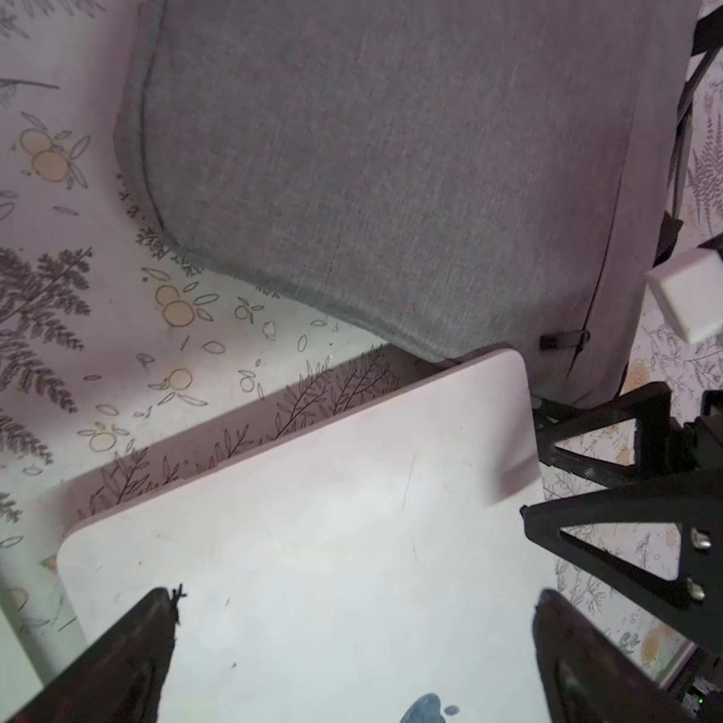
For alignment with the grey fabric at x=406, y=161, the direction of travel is right.
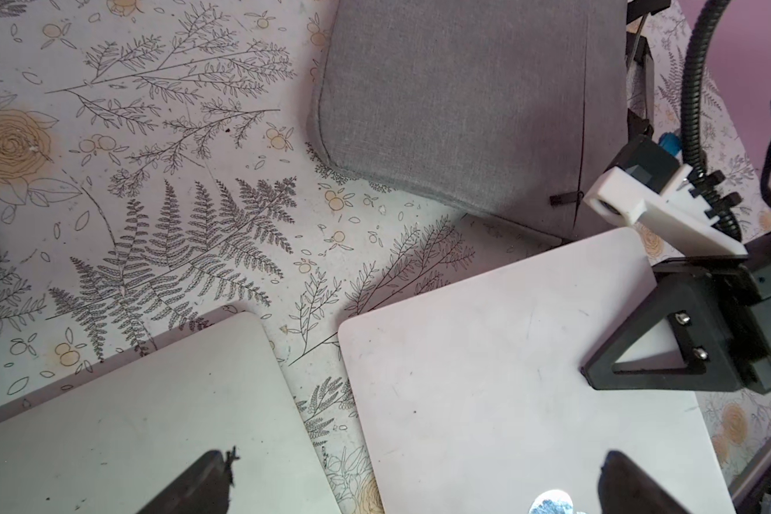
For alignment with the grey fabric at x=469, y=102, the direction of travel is right.
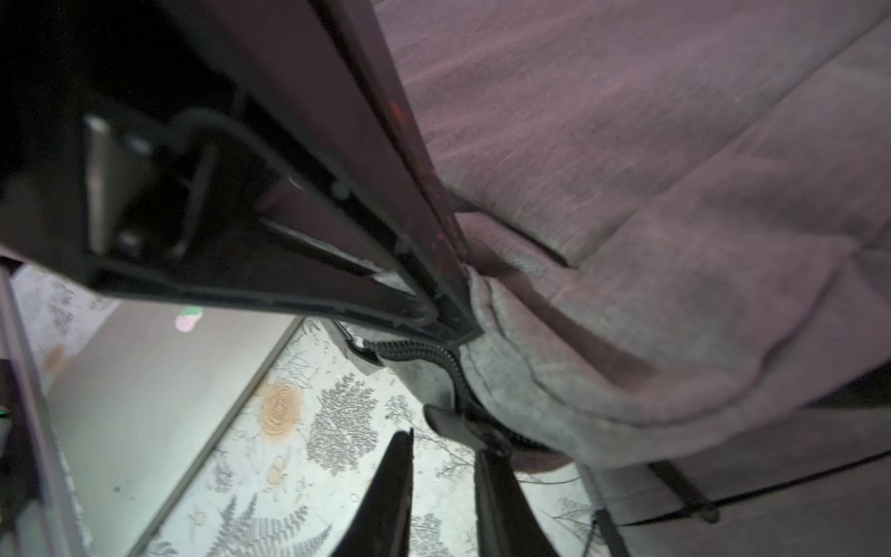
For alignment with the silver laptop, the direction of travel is left.
